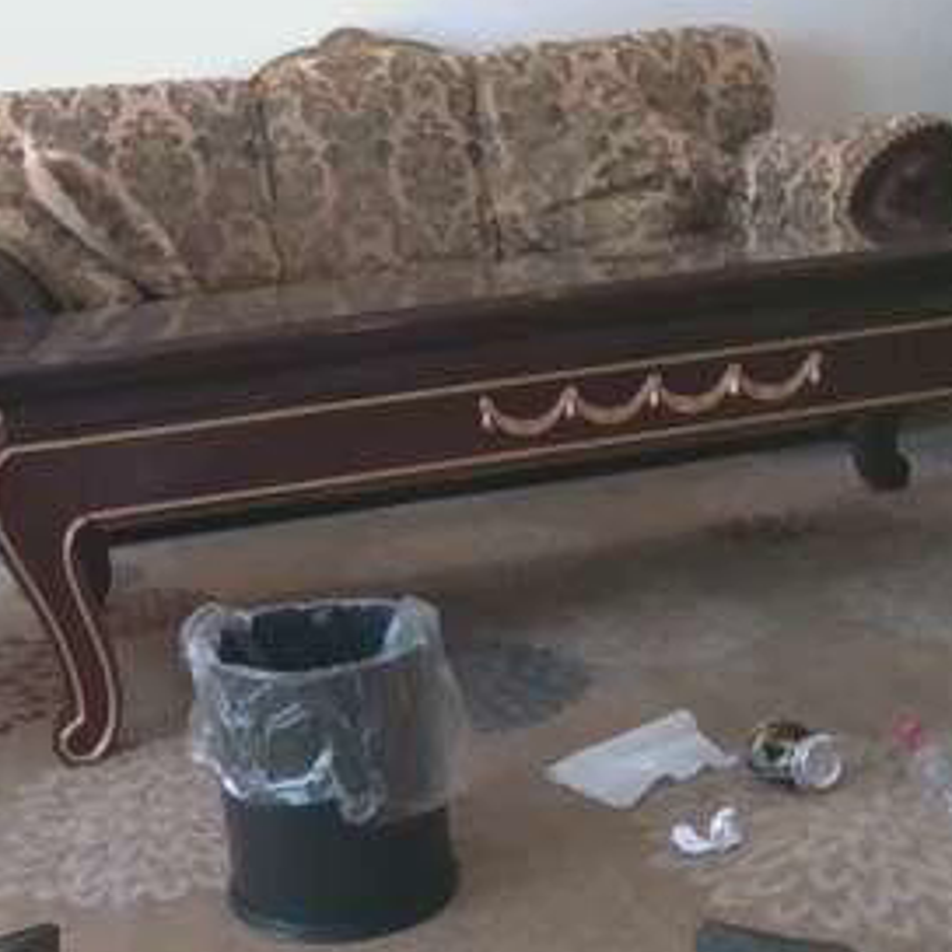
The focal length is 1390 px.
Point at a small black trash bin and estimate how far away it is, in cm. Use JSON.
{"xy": [323, 722], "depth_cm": 120.7}
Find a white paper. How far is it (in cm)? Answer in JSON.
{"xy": [621, 771], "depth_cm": 152.7}
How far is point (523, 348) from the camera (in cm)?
170.1
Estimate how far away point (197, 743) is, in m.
1.303
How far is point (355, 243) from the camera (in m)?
3.352
